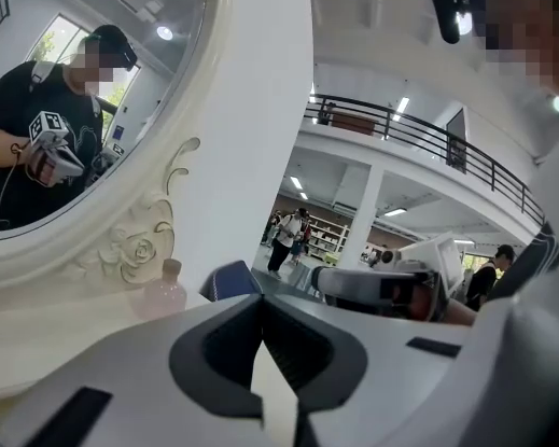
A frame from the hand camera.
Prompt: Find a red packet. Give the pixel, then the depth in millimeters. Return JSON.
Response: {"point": null, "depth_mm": null}

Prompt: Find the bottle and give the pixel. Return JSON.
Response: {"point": [159, 291]}

